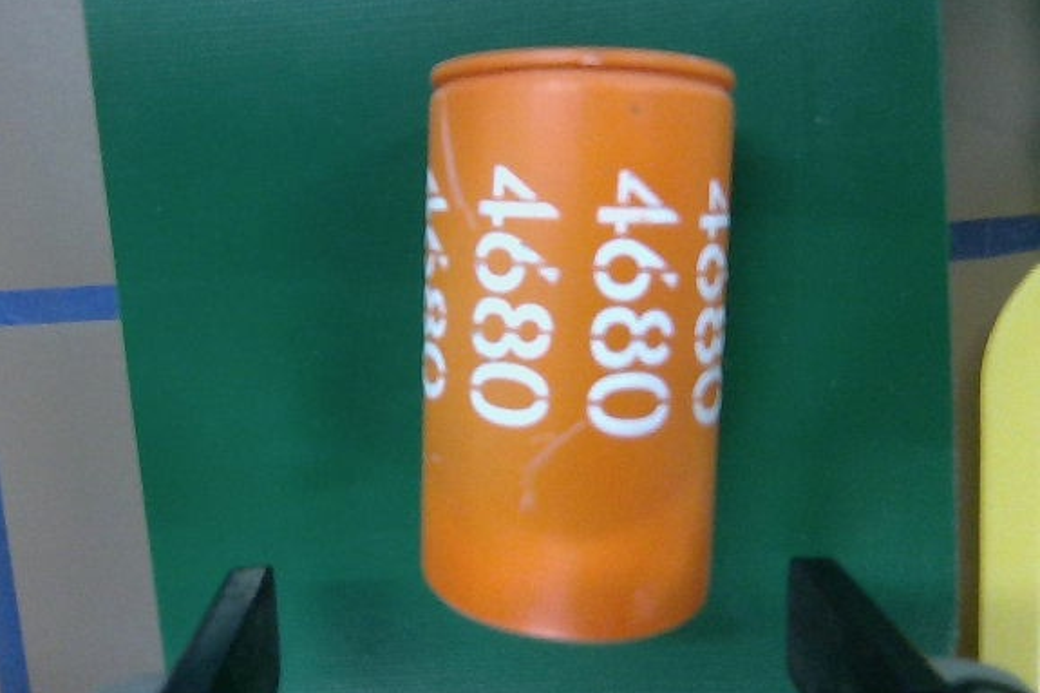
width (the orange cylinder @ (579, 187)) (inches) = 1.7
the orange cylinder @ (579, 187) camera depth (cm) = 11.1
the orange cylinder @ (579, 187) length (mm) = 80
